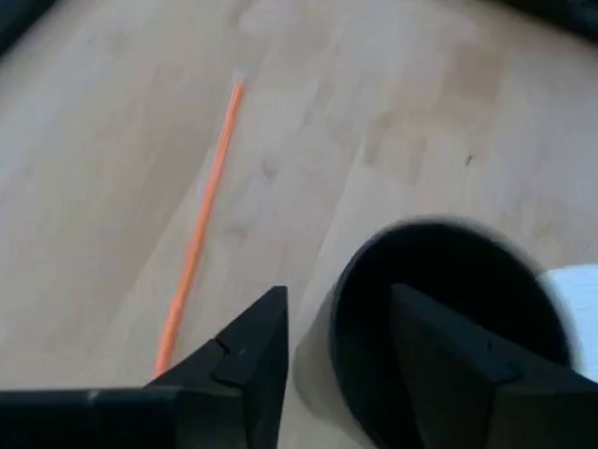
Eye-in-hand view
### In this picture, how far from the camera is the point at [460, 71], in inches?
13 inches.

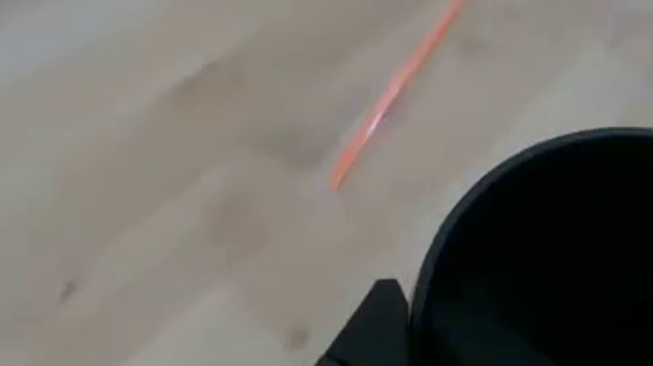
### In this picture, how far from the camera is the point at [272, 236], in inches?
11 inches.

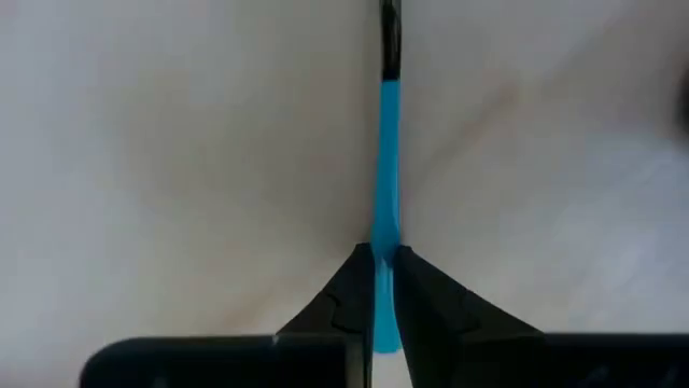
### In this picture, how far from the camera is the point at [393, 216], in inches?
4 inches.

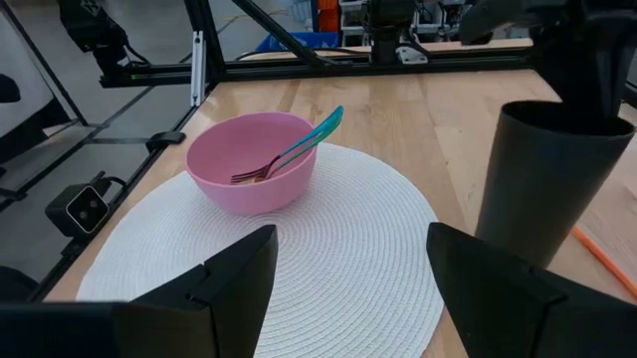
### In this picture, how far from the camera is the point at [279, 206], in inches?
13 inches.

